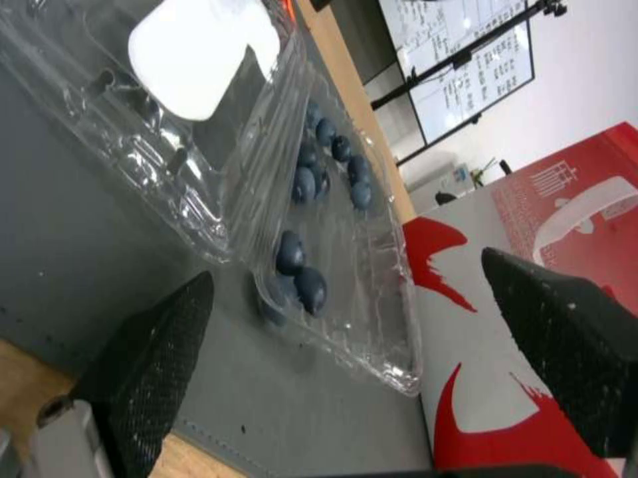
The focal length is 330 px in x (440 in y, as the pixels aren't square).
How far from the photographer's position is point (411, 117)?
2936 mm

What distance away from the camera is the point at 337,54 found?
55.9 cm

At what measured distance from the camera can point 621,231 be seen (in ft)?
1.000

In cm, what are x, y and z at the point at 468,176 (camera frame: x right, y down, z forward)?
(146.7, -47.7, 315.1)

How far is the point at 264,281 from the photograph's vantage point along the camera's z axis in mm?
160

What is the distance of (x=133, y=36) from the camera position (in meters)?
0.117

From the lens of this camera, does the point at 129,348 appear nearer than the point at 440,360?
Yes

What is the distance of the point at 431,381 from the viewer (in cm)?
37.3

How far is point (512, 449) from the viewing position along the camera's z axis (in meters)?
0.310

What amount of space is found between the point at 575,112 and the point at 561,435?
3.213 metres

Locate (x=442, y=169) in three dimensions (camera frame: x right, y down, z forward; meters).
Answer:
(1.204, -0.521, 3.133)

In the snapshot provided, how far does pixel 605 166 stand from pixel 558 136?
3.135 meters

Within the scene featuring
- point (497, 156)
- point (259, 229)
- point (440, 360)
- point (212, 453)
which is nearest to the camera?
point (212, 453)

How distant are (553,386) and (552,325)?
0.013 metres

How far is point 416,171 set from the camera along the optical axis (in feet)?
10.365

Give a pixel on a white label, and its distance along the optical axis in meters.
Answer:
(196,62), 0.135 meters

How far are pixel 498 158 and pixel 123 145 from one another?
11.165ft

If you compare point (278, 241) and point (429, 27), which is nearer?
point (278, 241)
